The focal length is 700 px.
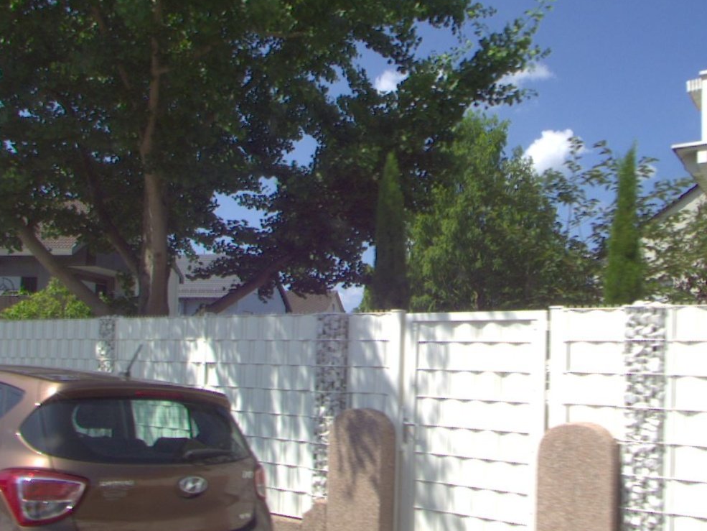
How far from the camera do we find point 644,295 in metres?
4.66

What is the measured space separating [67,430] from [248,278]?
21.5 ft

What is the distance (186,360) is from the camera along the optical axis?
21.9 ft

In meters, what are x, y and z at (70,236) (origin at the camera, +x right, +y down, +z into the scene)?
(-3.90, -0.37, 10.18)

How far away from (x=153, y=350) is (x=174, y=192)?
11.6ft

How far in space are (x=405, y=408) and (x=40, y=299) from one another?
30.0m

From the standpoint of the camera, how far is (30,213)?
867 centimetres

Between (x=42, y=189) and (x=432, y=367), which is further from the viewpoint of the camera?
(x=42, y=189)

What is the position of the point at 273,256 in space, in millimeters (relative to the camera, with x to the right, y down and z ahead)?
(-1231, -126, 11188)

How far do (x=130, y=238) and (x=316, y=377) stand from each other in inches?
284

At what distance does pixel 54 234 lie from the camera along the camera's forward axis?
397 inches

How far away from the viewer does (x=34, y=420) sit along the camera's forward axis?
3226 mm

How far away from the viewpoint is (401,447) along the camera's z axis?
17.3ft

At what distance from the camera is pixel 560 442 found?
4.32 metres

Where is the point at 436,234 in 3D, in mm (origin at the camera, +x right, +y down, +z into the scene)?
(4147, -1438, 35167)

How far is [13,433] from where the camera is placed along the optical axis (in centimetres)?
316

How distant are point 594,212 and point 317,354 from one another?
291cm

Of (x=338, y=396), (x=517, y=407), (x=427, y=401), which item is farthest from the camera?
(x=338, y=396)

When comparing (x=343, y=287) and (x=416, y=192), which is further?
(x=343, y=287)

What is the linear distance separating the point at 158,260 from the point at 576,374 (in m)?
5.64

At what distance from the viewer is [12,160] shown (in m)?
7.83

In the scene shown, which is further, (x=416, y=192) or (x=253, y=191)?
(x=253, y=191)

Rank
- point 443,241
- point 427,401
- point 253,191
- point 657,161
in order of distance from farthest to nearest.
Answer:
point 443,241 → point 253,191 → point 657,161 → point 427,401
